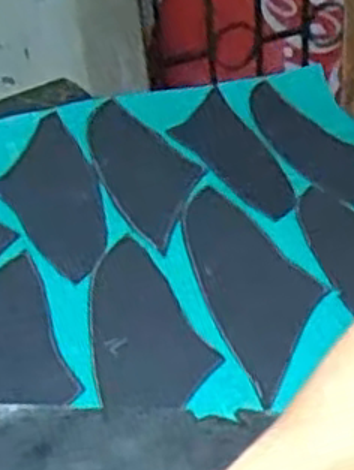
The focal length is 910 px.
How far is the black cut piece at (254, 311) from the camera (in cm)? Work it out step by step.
Edges: (193, 198), (290, 364)
Actual size ≈ 12.2 cm
Apparent size = √((290 - 193)² + (364 - 198)²) = 192 px
Distance = focal length × actual size / apparent size = 910 × 12.2 / 192 = 57.8 cm
